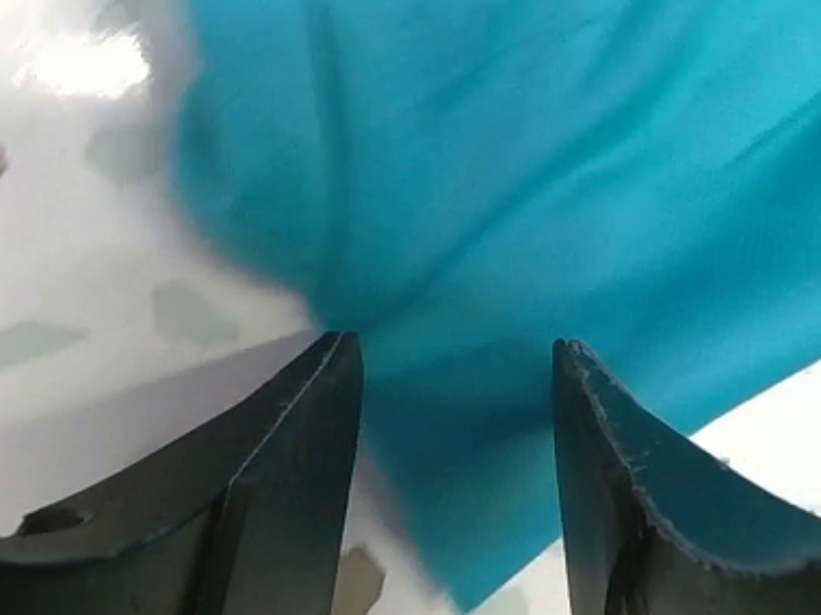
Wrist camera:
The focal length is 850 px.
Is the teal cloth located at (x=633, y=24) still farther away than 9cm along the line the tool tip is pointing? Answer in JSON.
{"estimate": false}
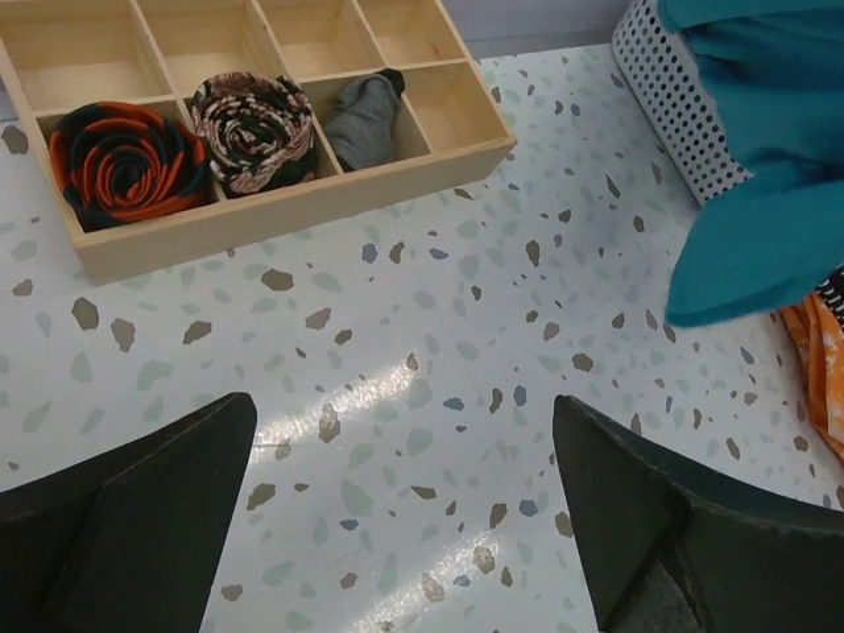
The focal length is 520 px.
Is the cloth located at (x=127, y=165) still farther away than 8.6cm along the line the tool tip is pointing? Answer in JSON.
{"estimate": true}
